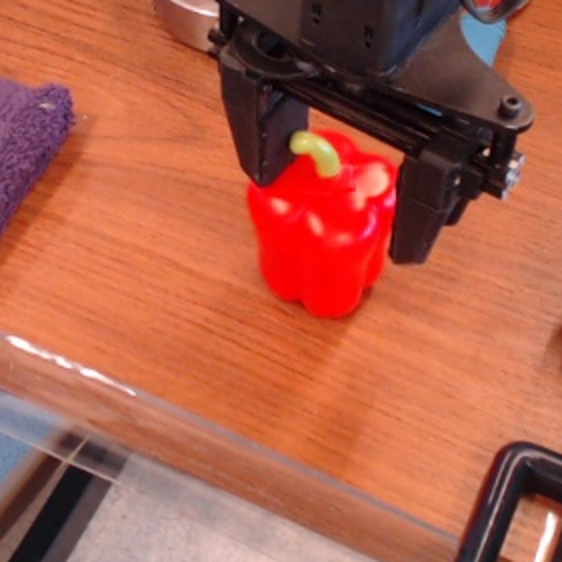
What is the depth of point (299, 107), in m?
0.382
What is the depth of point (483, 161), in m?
0.326
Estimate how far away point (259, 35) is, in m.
0.354
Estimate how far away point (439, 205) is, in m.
0.330
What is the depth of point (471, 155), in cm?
32.6
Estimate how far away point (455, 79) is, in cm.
32.3
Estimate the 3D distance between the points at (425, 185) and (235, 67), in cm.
6.6
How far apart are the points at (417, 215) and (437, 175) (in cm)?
2.0
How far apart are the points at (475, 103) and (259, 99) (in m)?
0.069
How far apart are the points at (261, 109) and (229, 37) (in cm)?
2.4
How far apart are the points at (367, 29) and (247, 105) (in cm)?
5.9
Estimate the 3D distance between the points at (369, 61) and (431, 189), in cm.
3.9
